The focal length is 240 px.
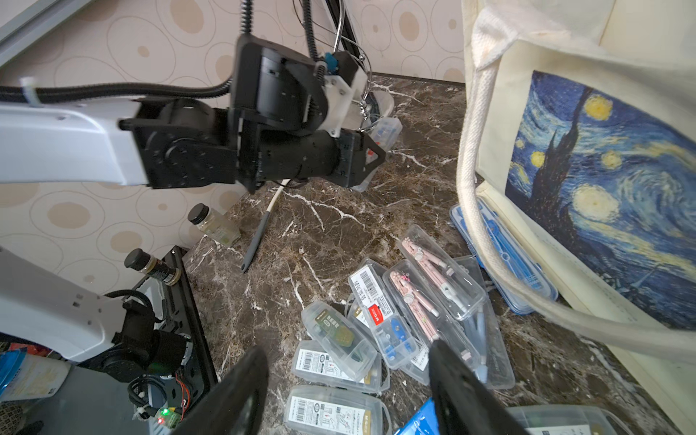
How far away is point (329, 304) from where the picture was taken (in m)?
0.387

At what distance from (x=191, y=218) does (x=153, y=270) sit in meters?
0.159

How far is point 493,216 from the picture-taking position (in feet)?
1.115

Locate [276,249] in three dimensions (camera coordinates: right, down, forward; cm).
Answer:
(-14.5, 6.4, 49.9)

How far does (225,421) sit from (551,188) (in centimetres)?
27.9

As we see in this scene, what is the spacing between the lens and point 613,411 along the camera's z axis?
219 mm

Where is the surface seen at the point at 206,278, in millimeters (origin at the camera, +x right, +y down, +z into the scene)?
(-314, 131, 545)

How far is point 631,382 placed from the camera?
223 millimetres

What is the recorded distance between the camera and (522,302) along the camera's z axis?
274 mm

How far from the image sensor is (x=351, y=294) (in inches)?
14.74

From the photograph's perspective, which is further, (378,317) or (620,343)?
(378,317)

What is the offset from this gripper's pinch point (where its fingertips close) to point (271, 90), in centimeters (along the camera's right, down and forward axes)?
(-6.6, -15.2, 11.5)

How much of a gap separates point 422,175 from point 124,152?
0.404 metres

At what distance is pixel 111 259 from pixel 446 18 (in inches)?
35.84

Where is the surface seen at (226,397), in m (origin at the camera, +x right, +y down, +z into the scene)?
(-0.033, 0.047, 0.067)

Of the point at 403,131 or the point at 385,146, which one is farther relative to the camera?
the point at 403,131

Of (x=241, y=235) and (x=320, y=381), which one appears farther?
(x=241, y=235)

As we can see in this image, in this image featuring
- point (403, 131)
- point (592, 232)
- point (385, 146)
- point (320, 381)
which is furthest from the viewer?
point (403, 131)

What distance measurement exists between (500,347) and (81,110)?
42.5 centimetres

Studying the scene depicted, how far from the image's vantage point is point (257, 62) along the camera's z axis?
19.9cm

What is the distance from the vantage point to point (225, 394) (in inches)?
2.67

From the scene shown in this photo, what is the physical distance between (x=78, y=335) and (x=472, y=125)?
483mm

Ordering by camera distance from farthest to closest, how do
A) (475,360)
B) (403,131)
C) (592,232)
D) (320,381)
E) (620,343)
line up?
(403,131)
(320,381)
(475,360)
(592,232)
(620,343)

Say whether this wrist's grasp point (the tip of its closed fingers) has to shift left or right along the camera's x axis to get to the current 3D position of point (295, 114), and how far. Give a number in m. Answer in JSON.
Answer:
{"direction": "left", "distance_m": 0.048}

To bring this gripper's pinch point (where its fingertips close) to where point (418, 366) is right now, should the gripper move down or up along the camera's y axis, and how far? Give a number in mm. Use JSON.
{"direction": "down", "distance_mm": 110}

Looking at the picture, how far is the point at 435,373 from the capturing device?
0.089 m

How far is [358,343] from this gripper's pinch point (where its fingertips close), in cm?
23.2
